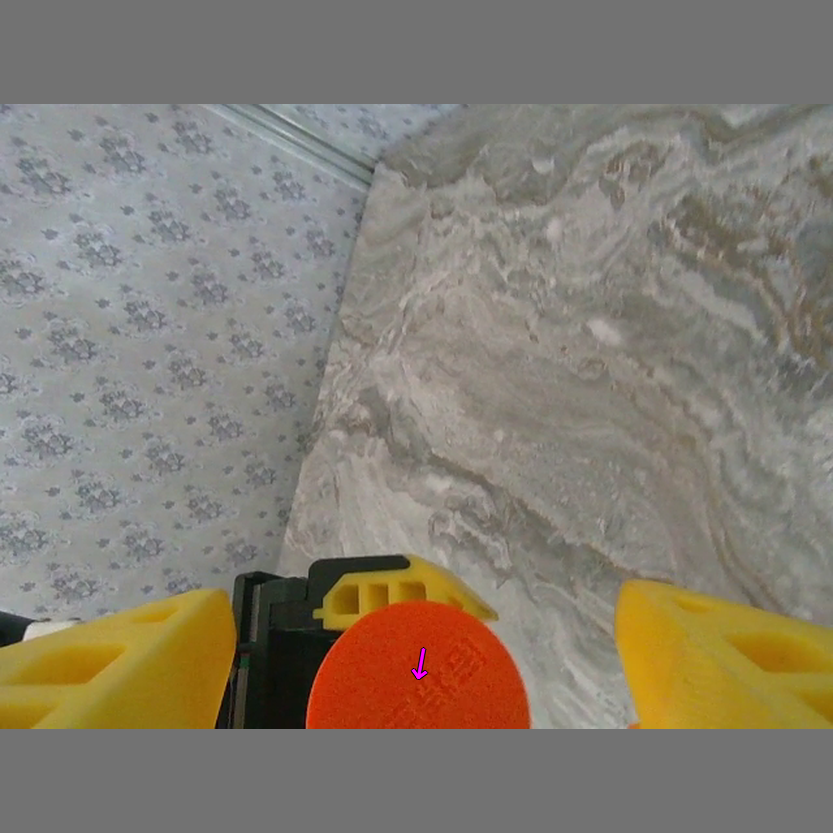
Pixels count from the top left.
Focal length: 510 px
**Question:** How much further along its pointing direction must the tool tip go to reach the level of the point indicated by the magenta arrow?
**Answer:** about 0.4 inches

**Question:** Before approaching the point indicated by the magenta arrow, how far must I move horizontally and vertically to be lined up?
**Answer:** left by 0.0 inches, down by 1.2 inches

